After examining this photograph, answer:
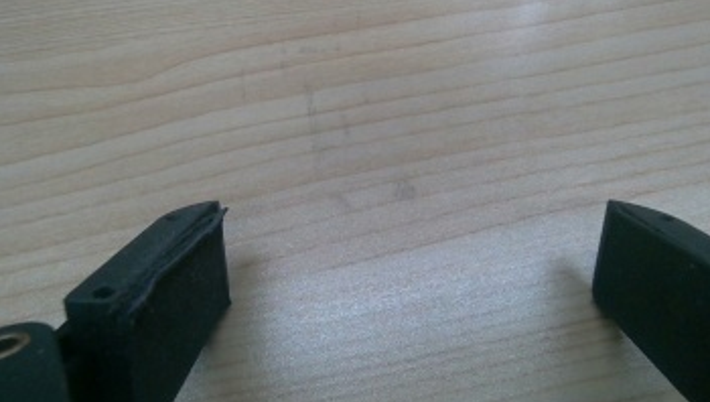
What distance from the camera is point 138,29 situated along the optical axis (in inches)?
6.01

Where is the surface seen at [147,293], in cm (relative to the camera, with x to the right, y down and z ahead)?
(-3.0, 1.4, 6.5)

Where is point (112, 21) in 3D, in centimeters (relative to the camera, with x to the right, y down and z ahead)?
(-8.5, -6.3, 15.5)

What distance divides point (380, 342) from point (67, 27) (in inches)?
5.88

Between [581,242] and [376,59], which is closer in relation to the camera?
[581,242]

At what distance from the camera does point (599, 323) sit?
0.357 ft

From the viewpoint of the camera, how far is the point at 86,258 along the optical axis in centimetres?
11.9

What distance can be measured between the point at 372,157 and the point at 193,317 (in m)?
0.070

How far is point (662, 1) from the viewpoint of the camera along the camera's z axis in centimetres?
15.3

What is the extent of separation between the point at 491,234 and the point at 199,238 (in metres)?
0.077

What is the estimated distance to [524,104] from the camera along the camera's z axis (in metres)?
0.137

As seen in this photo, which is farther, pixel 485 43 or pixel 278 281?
pixel 485 43

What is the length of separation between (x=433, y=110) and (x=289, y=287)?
69mm

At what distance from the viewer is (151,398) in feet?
0.222

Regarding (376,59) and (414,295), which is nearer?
(414,295)

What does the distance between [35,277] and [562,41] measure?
0.174 metres

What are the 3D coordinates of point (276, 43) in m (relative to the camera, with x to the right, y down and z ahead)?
(-0.026, -0.053, 0.149)

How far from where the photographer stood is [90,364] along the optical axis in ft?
0.203

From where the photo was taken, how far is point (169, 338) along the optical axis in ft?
0.236

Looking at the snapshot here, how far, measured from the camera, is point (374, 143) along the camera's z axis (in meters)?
0.132

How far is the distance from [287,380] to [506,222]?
71 millimetres
